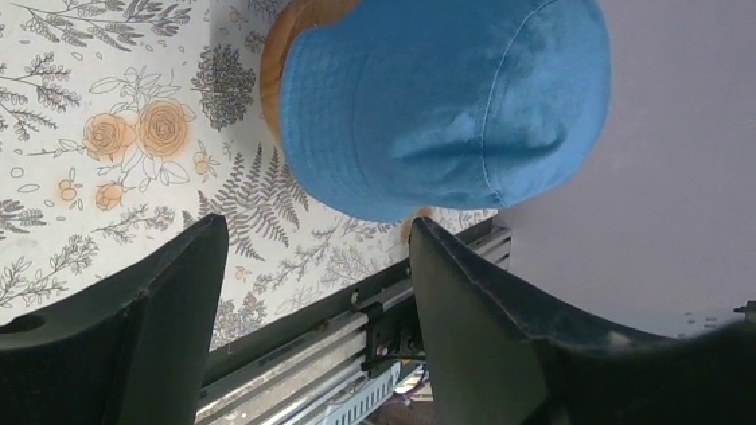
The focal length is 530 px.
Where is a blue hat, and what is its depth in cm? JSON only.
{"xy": [455, 93], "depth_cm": 29.5}
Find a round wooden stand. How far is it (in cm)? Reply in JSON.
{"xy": [320, 8], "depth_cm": 43.1}
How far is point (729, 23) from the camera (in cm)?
67.0
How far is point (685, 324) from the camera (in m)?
0.751
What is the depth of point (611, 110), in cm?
77.0
